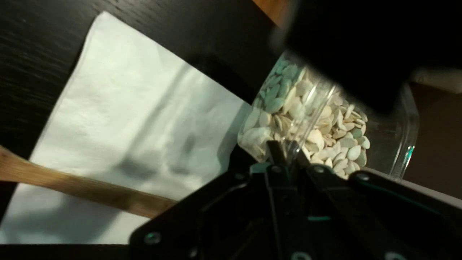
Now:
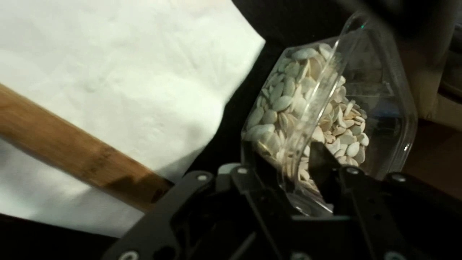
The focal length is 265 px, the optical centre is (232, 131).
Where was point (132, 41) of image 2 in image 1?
[169, 141]
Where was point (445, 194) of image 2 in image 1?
on the gripper
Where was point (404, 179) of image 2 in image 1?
on the gripper
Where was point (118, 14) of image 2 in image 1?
[161, 130]
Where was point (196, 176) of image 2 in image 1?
on the gripper
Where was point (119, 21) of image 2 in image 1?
[161, 133]
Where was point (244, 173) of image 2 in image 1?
on the gripper
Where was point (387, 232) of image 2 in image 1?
on the gripper
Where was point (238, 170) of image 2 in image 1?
on the gripper
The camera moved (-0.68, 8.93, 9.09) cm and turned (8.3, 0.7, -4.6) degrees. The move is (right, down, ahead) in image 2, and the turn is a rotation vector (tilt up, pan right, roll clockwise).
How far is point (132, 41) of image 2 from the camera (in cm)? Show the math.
In image 1: (169, 141)
Lens distortion: small
Corrected for the turn = (169, 141) rotated by (-8.3, -0.7, 4.6) degrees = (162, 175)
Disparity in y = 175 - 41 = 134 px
Pixels from centre = 175 - 131 = 44 px
Depth = (focal length × move down - pixels from centre × move ahead) / disparity = (265 × 8.93 - 44 × 9.09) / 134 = (2366.45 - 399.96) / 134 = 1966.49 / 134 = 14.7 cm
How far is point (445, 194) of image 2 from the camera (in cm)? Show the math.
In image 1: it moves with the camera, so can't triangulate
Estimated depth ≈ 10.8 cm
